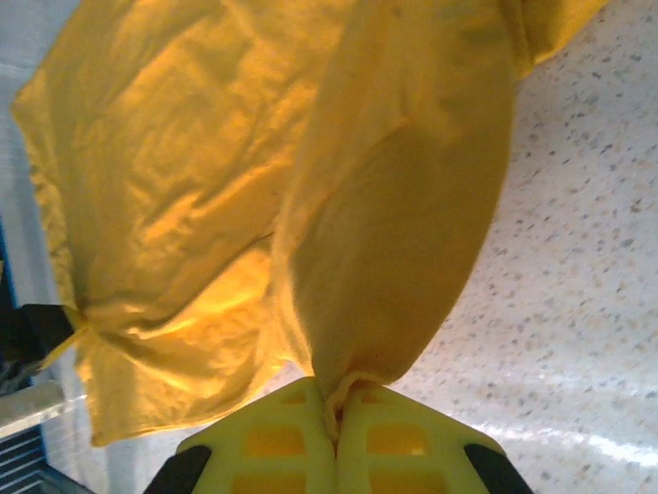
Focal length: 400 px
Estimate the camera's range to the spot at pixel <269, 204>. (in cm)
25.9 cm
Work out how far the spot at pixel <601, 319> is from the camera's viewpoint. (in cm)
15.7 cm
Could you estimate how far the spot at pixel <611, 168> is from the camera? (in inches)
5.9 in
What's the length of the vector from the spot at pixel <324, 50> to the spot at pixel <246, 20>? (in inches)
2.7 in
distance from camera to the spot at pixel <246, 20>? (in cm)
25.1 cm
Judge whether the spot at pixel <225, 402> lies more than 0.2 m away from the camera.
Yes
